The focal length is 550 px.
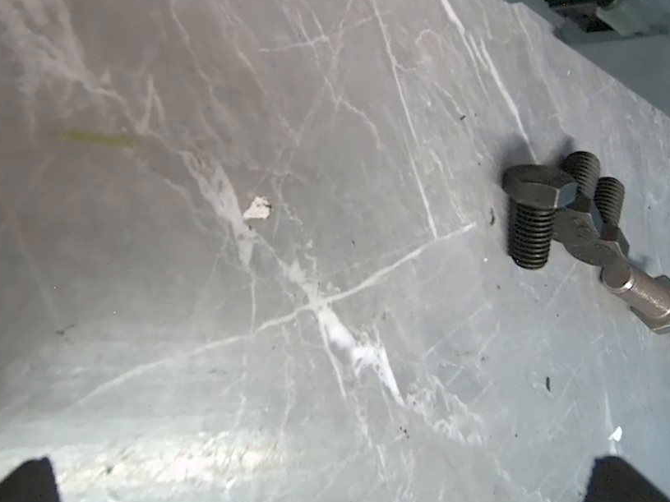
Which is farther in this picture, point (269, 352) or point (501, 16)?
point (501, 16)

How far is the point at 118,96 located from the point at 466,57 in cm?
11.8

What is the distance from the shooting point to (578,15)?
0.600 ft

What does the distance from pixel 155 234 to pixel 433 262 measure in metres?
0.098

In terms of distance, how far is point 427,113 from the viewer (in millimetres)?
177

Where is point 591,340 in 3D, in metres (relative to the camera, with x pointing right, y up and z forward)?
(0.121, -0.038, 0.272)

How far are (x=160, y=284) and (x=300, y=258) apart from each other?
0.131ft

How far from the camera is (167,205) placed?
12.9cm

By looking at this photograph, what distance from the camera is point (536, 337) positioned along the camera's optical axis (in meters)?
0.240

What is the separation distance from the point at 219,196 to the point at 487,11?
0.117 meters

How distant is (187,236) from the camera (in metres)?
0.134

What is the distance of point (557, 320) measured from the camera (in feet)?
0.816

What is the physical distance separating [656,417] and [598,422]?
70mm

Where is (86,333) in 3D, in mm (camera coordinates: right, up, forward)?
(-55, -16, 123)

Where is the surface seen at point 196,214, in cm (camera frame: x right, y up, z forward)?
(-3.4, 0.9, 13.4)

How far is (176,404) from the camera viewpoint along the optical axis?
0.140 meters

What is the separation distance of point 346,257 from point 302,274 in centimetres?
1.6

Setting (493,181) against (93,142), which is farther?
(493,181)

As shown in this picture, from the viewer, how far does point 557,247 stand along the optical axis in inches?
9.46

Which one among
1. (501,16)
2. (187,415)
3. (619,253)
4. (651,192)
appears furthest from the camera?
(651,192)

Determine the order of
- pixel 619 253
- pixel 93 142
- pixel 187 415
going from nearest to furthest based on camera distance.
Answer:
1. pixel 93 142
2. pixel 187 415
3. pixel 619 253

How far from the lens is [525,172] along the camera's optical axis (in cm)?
20.2

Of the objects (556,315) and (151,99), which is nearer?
(151,99)
